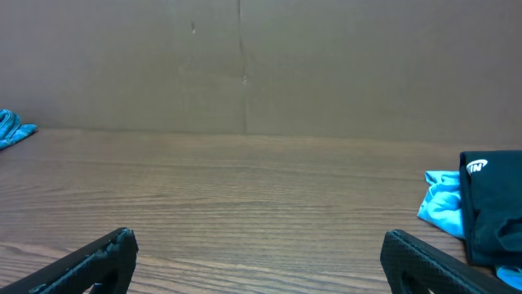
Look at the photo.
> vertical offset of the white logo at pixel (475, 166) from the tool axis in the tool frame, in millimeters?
99 mm down
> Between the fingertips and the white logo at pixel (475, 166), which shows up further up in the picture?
the white logo at pixel (475, 166)
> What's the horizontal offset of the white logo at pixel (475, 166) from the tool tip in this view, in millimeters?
290 mm to the right
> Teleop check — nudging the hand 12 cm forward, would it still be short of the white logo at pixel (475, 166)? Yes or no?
yes
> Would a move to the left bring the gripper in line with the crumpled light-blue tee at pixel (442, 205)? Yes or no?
no
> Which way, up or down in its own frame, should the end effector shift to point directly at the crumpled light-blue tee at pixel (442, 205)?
down
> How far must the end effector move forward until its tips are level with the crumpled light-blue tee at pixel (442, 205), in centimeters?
22.3 cm
